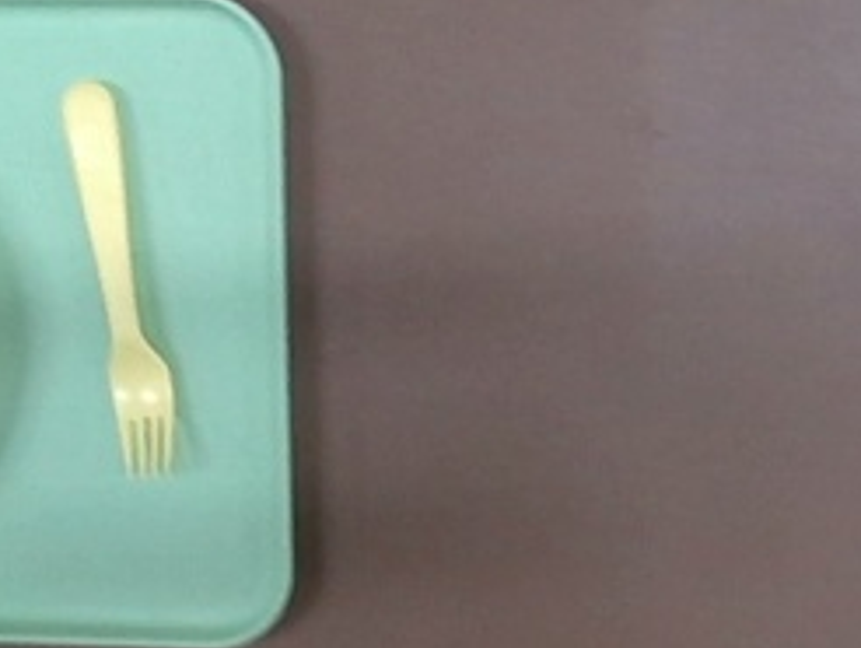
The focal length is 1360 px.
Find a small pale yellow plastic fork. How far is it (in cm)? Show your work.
Position in the image: (92, 117)
Endpoints: (86, 81), (158, 474)
Apparent size = sqrt((158 - 86)^2 + (474 - 81)^2) = 400 px
Physical size: about 16.0 cm
Depth = focal length * physical size / apparent size = 1360 * 16.0 / 400 = 54.4 cm
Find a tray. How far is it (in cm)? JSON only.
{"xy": [22, 541], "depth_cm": 56.7}
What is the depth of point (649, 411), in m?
0.549
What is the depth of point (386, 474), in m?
0.558
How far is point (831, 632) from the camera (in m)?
0.559
